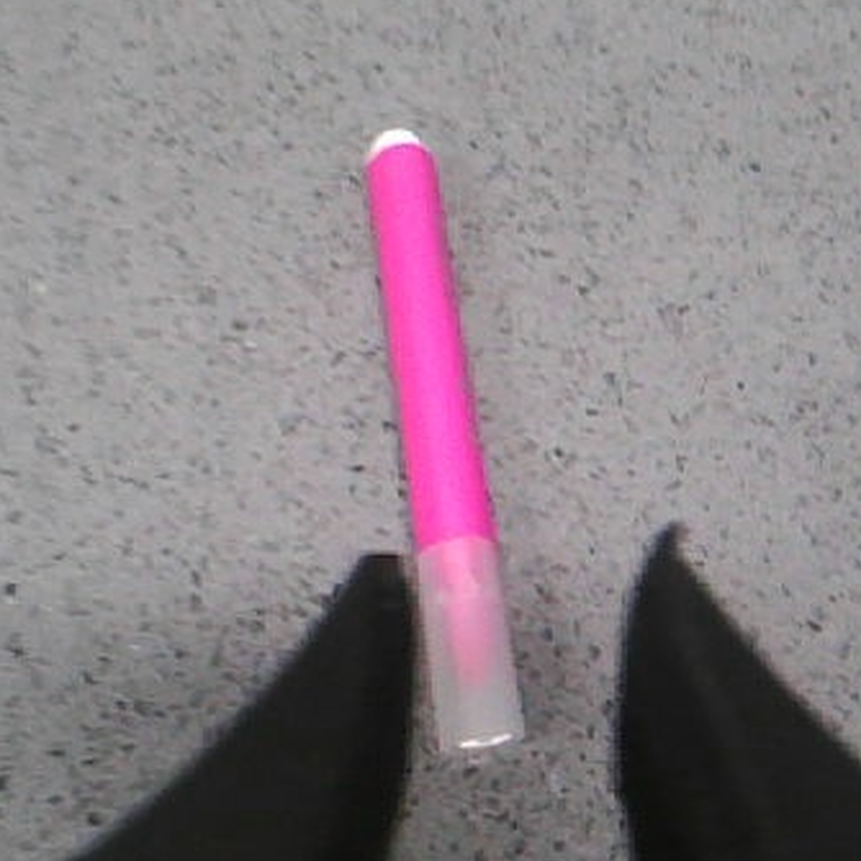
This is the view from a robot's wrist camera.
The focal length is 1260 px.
The along-axis distance from the fingertips to the magenta pen works out to 13.0 cm.
To be in line with the magenta pen, the fingertips should slide 1.7 cm to the left.
